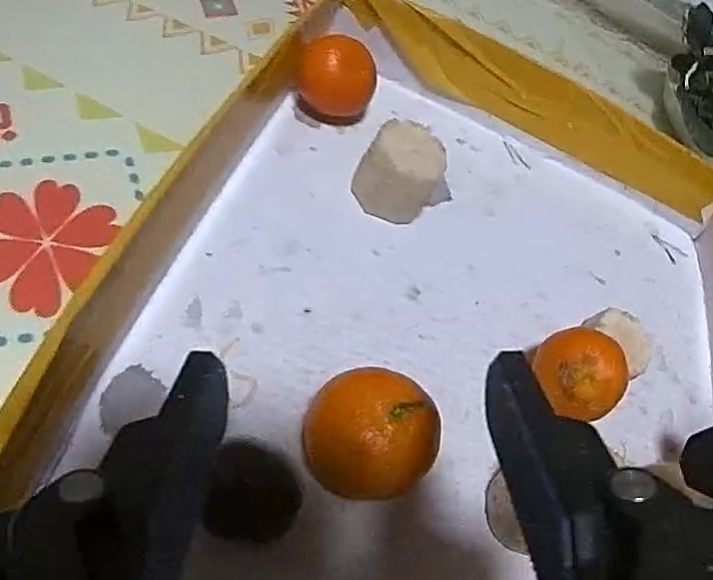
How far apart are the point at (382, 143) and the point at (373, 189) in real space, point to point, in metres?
approximately 0.019 metres
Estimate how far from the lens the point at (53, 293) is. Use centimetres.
approximately 17.7 centimetres
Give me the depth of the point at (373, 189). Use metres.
approximately 0.222 metres
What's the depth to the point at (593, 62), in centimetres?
approximately 38.0 centimetres
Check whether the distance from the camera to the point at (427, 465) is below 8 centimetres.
no
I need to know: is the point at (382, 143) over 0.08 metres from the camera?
yes
